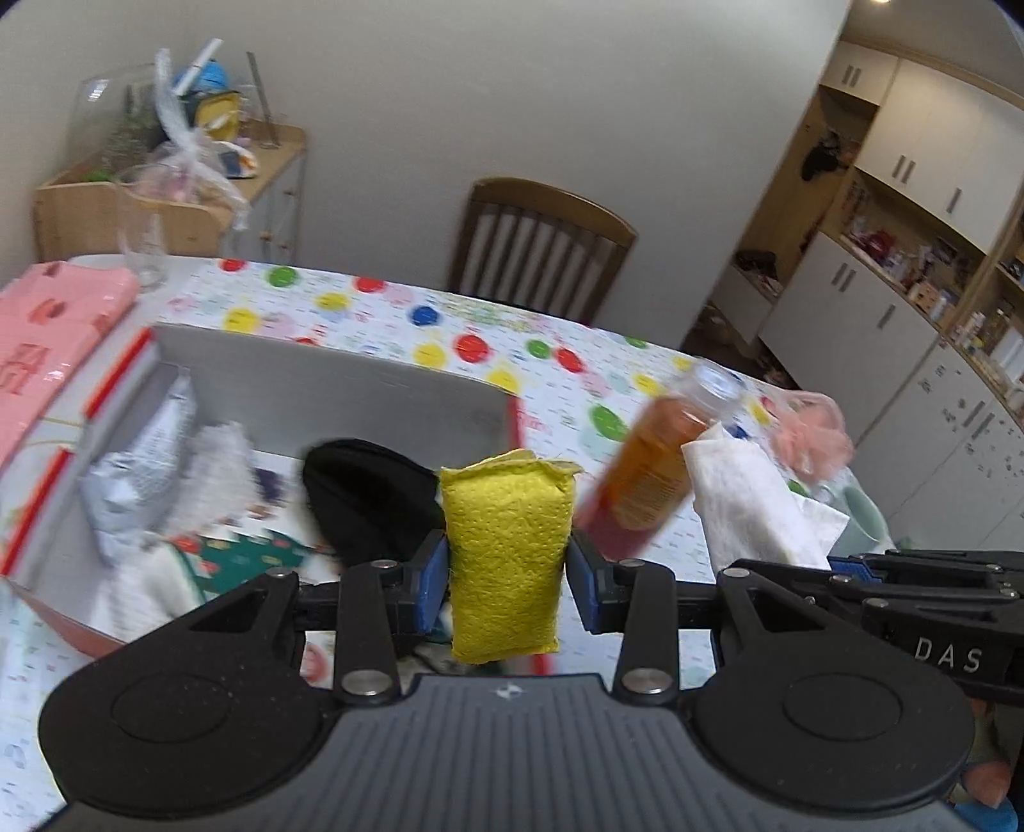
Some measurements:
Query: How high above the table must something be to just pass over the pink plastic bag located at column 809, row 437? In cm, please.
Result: 8.6 cm
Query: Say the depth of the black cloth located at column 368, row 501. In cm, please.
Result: 24.4 cm
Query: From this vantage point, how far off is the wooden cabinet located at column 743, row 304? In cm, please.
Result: 270.1 cm
